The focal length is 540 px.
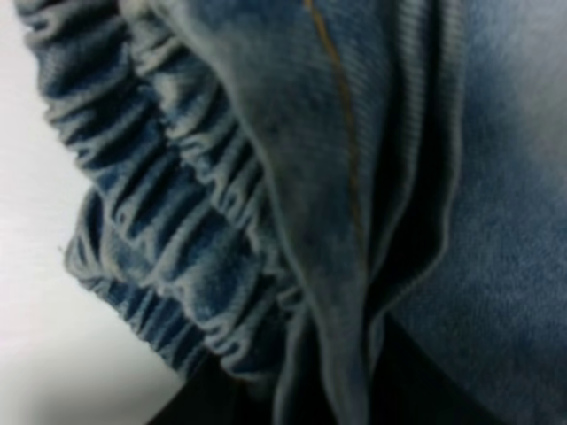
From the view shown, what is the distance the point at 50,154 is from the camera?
0.391 feet

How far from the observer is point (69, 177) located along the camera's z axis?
121 mm

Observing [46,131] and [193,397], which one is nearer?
[193,397]

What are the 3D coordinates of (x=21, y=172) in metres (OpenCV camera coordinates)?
(-0.058, -0.009, 0.117)

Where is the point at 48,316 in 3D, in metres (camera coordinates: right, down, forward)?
(-0.053, 0.022, 0.120)

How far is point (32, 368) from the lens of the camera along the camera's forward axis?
11.9 centimetres

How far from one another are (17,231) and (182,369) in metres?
0.051

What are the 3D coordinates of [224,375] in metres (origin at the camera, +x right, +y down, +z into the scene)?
(-0.011, 0.027, 0.092)

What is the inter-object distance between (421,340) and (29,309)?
0.092m

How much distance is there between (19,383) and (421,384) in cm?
8.6

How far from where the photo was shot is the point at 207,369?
94mm

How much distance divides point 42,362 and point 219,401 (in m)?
0.055

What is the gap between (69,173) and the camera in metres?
0.121

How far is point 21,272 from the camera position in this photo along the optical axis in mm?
118

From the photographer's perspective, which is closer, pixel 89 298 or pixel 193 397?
pixel 193 397

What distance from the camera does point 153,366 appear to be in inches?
5.06

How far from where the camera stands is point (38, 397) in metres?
0.119

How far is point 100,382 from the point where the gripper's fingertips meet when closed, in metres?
0.047

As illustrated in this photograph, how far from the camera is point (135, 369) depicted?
0.418ft

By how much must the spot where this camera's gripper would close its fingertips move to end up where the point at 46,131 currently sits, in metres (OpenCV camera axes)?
(-0.056, -0.049, -0.005)

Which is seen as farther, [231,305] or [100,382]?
[100,382]
